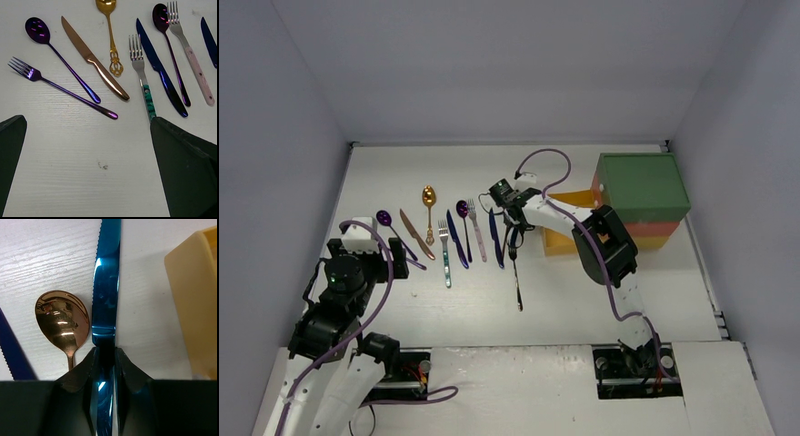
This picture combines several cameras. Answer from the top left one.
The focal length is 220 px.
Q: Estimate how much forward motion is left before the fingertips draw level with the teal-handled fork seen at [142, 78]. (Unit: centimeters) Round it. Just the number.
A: 20
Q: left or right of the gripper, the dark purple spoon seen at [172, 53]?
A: right
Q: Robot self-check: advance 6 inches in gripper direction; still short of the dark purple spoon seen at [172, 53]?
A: Yes
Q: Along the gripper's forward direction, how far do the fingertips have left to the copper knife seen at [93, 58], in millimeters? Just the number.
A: 231
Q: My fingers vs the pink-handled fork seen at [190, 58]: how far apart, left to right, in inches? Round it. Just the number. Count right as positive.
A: 7
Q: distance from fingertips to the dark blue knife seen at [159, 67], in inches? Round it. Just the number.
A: 11
